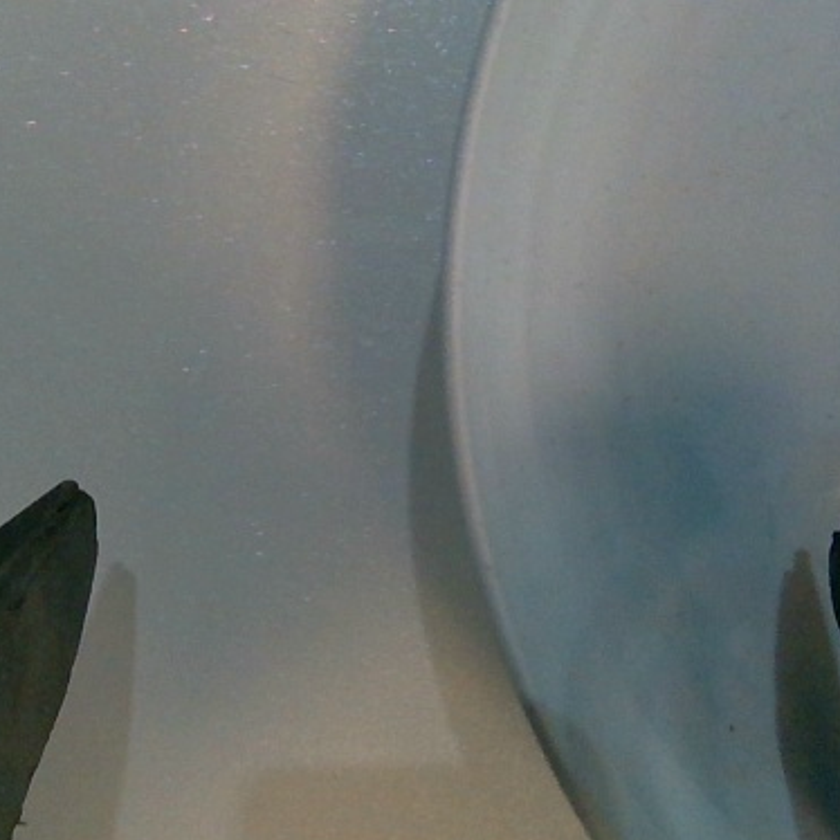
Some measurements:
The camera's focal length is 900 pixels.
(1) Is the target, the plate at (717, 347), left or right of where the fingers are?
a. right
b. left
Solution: a
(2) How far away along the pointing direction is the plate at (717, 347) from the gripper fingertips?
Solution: 1.9 centimeters
